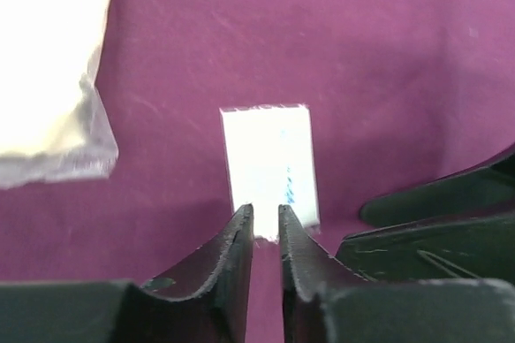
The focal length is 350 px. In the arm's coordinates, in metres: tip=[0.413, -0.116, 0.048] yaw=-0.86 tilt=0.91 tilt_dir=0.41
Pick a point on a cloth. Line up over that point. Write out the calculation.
Cloth: at (420, 48)
Spot straight below the gripper: (245, 200)
Offset right in the picture ≈ 0.115 m
Offset up in the picture ≈ 0.094 m
Picture right, in the arm's axes = (cos(yaw), sin(yaw)) = (cos(-0.86), sin(-0.86)) = (0.652, -0.758)
Picture up, in the arm's axes = (-sin(yaw), cos(yaw)) = (0.758, 0.652)
Move = offset right · picture right + offset up · picture up = 0.115 · (0.652, -0.758) + 0.094 · (0.758, 0.652) = (0.146, -0.026) m
Target = tip + move = (0.413, -0.116) + (0.146, -0.026) = (0.559, -0.142) m
Length of the move = √(0.146² + (-0.026)²) = 0.148 m
Lined up before moving (within 0.02 m)? 0.148 ≥ 0.02, so no
